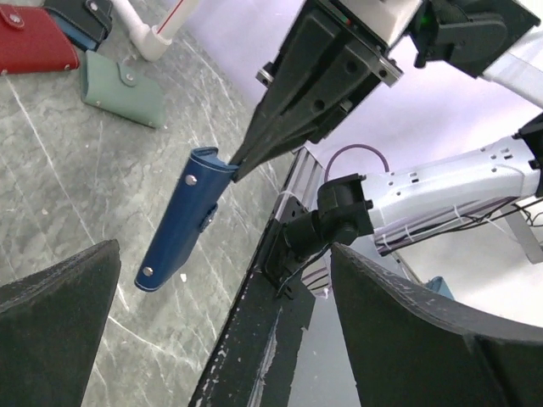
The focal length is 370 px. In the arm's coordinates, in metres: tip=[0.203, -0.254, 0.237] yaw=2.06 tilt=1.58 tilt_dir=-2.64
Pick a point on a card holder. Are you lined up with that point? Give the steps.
Card holder: at (205, 178)
Spot straight below the gripper: (36, 368)
Error right in the picture ~ 0.019 m
Error up in the picture ~ 0.084 m
Picture right, in the arm's axes = (cos(yaw), sin(yaw)) = (cos(2.06), sin(2.06)) = (-0.470, 0.883)
Picture up, in the arm's axes = (-sin(yaw), cos(yaw)) = (-0.883, -0.470)
Move = error right * picture right + error up * picture up = 0.019 * (-0.470, 0.883) + 0.084 * (-0.883, -0.470) = (-0.083, -0.023) m
Goal = tip + move = (0.203, -0.254) + (-0.083, -0.023) = (0.120, -0.277) m
Length of the move = sqrt((-0.083)**2 + (-0.023)**2) = 0.086 m
Lined up (within 0.02 m)? 0.086 >= 0.02, so no
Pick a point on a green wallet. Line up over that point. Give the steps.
Green wallet: at (123, 92)
Spot straight below the gripper: (36, 368)
Error right in the picture ~ -0.017 m (as if seen from straight overhead; perspective puts the point's pixel right of the landing spot)
Error up in the picture ~ 0.319 m
Picture right, in the arm's axes = (cos(yaw), sin(yaw)) = (cos(2.06), sin(2.06)) = (-0.470, 0.883)
Picture up, in the arm's axes = (-sin(yaw), cos(yaw)) = (-0.883, -0.470)
Move = error right * picture right + error up * picture up = -0.017 * (-0.470, 0.883) + 0.319 * (-0.883, -0.470) = (-0.274, -0.165) m
Goal = tip + move = (0.203, -0.254) + (-0.274, -0.165) = (-0.071, -0.419) m
Length of the move = sqrt((-0.274)**2 + (-0.165)**2) = 0.320 m
Lined up already (within 0.02 m)? 0.320 >= 0.02, so no
